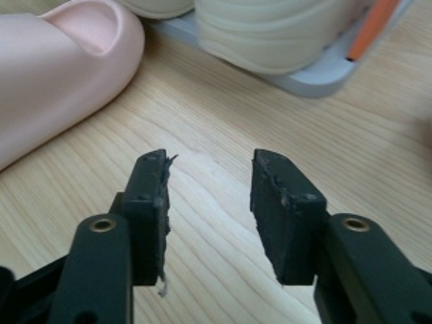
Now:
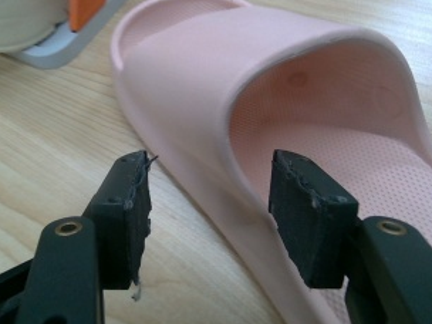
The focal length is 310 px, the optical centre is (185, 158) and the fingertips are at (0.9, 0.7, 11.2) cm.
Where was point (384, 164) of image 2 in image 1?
out of view
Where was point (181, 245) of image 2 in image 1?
out of view
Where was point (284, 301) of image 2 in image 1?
out of view
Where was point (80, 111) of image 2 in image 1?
[365, 160]
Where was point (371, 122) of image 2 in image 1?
out of view
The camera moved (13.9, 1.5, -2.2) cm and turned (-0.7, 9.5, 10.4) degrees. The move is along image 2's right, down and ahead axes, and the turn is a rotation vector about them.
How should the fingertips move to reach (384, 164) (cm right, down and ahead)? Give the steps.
Same point in image 1: out of view, so can't triangulate
Depth ≈ 14.6 cm
Right of the camera = (x − centre x) × depth ÷ focal length = (384 − 185) × 14.6 ÷ 310 = 9.4 cm
Down from the camera = (y − centre y) × depth ÷ focal length = (164 − 158) × 14.6 ÷ 310 = 0.3 cm
From the fingertips = (right, down, depth) − fingertips = (9.4, 0.3, 14.6) − (0.9, 0.7, 11.2) = (8.5, -0.4, 3.4) cm
Between the fingers? no
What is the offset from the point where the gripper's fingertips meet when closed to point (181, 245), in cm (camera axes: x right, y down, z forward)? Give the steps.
Same point in image 1: out of view, so can't triangulate
Depth ≈ 15.5 cm
Right of the camera = (x − centre x) × depth ÷ focal length = (181 − 185) × 15.5 ÷ 310 = -0.2 cm
Down from the camera = (y − centre y) × depth ÷ focal length = (245 − 158) × 15.5 ÷ 310 = 4.3 cm
From the fingertips = (right, down, depth) − fingertips = (-0.2, 4.3, 15.5) − (0.9, 0.7, 11.2) = (-1.1, 3.6, 4.3) cm
Between the fingers? no
